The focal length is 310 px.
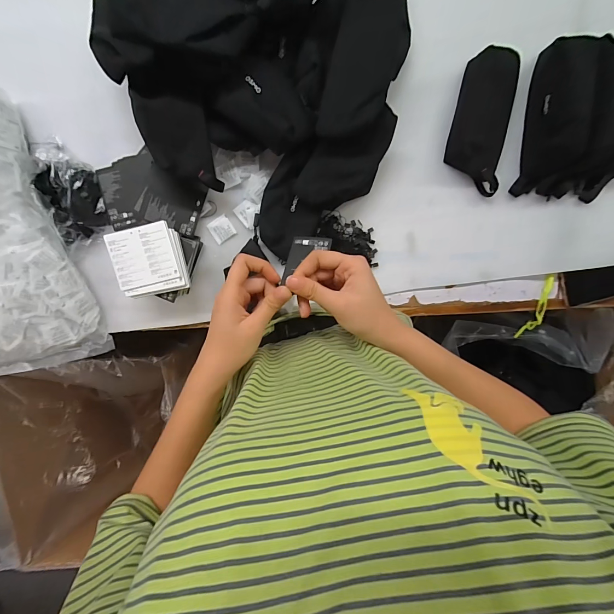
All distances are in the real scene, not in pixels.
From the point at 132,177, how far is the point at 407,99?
484 millimetres

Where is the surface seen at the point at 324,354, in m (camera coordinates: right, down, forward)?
(0.018, 0.049, 0.318)

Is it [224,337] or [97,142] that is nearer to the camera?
[224,337]

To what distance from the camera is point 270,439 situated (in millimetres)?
216

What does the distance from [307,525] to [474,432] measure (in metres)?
0.118

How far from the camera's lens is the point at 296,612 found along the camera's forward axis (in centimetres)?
14.8

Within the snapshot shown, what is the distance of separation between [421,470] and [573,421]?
0.196 m

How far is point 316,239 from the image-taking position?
390mm

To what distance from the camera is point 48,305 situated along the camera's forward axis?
1.719ft

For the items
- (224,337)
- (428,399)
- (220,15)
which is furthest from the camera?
(220,15)

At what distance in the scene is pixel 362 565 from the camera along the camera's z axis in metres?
0.161

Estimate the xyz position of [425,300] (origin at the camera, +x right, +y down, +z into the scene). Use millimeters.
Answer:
(221, -13, 574)

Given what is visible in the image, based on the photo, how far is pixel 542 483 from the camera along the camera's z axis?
0.183 metres

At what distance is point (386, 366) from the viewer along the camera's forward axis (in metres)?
0.277

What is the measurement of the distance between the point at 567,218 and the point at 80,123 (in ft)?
2.835

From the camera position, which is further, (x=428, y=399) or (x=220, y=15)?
(x=220, y=15)

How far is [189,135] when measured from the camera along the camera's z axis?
18.13 inches

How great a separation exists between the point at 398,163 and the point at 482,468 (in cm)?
49.3

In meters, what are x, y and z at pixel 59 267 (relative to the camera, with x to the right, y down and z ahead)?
(-0.424, -0.067, 0.527)

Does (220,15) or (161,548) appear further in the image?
(220,15)

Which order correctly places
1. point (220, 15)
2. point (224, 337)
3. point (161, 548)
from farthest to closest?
point (220, 15), point (224, 337), point (161, 548)

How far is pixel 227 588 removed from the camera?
157mm

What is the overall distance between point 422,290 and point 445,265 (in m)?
0.061
